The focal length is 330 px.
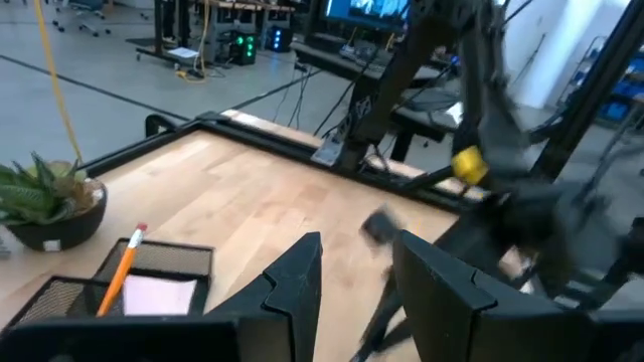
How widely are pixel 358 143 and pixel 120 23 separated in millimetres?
6179

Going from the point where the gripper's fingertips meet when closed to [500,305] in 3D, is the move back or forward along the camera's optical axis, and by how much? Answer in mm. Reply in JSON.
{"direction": "back", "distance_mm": 51}

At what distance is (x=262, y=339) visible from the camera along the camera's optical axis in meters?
0.04

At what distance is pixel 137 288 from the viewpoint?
1.187ft

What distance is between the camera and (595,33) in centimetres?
405.9

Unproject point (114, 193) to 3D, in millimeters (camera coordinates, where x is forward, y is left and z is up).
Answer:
(503, 328, -14)

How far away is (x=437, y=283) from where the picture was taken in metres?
0.07

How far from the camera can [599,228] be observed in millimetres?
267

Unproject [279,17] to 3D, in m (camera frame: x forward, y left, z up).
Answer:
(5.537, 0.775, 2.851)

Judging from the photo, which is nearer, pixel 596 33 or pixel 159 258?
pixel 159 258

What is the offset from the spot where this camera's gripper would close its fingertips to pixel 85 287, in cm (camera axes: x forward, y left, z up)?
(14.3, 19.8, -6.2)

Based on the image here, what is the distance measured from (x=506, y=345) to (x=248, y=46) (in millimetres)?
5318

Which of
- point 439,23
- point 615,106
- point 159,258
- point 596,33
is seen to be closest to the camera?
point 159,258

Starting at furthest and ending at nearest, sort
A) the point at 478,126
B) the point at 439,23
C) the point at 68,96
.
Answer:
1. the point at 68,96
2. the point at 439,23
3. the point at 478,126

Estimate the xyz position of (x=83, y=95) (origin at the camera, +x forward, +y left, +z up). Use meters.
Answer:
(2.907, 2.178, 0.807)

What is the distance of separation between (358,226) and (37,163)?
0.44 meters

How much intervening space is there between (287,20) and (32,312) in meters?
6.12

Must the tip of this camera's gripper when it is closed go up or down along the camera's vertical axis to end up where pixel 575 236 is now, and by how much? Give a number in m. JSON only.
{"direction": "down", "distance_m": 0.023}

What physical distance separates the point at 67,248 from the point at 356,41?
1201 millimetres

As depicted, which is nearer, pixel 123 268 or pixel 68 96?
pixel 123 268

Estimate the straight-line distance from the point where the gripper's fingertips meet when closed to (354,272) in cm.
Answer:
38.1

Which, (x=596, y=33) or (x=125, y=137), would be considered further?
(x=596, y=33)

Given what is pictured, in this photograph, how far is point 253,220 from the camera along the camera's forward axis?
0.52 metres

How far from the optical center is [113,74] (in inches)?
134.07

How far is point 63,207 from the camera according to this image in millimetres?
351

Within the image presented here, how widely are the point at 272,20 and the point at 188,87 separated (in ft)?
8.75

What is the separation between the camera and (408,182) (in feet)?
2.32
